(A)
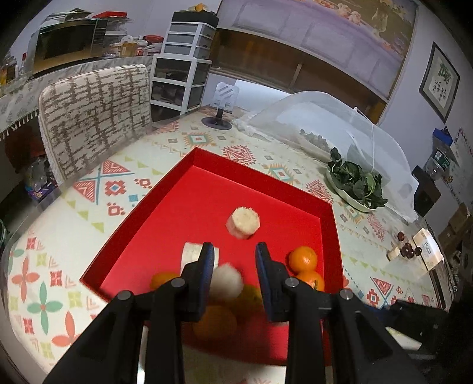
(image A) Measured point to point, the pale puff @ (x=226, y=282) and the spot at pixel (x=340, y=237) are 23.3cm apart.
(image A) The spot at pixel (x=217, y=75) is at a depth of 125.5cm.
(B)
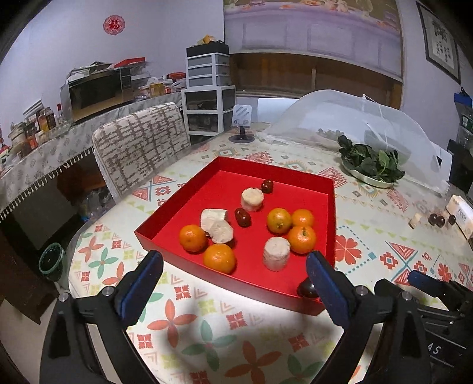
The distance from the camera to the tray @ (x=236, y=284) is 16.0cm.
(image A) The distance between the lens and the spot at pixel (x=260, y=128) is 45.7cm.
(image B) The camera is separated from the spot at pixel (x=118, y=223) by 25.9cm.
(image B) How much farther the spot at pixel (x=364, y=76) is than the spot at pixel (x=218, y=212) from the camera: 71.3cm.
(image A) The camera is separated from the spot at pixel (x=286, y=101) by 44.2cm.
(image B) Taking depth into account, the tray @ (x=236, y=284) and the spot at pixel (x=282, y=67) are 170.8cm apart.
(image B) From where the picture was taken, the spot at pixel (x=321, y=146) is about 49.9cm away.
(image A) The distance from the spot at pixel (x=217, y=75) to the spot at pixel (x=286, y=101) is 115.2cm.
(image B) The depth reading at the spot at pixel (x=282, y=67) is 124.5cm.
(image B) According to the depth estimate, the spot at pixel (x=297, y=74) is 122.4cm from the camera.
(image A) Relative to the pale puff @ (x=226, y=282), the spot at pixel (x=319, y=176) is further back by 27.8cm.
